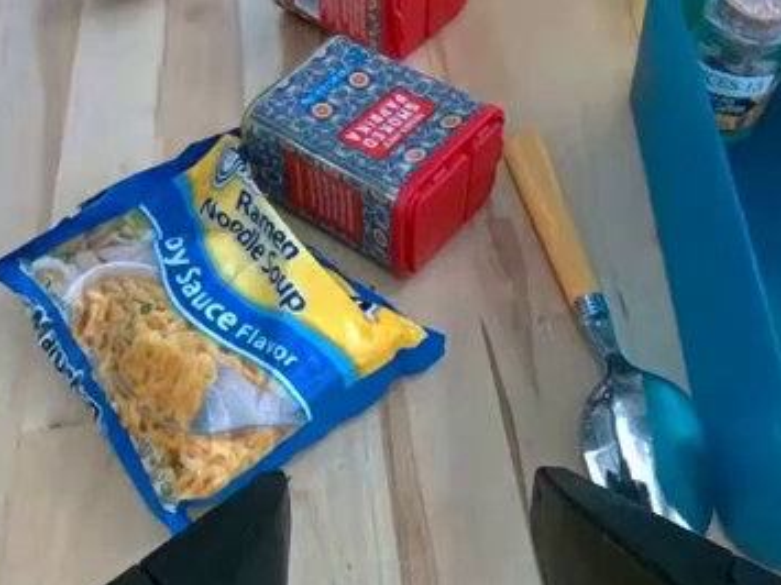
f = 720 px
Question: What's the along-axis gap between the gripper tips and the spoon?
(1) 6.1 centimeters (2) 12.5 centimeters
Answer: 2

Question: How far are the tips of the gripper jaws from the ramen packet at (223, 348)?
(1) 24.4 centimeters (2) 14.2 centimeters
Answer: 2

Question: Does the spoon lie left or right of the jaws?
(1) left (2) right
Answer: 2

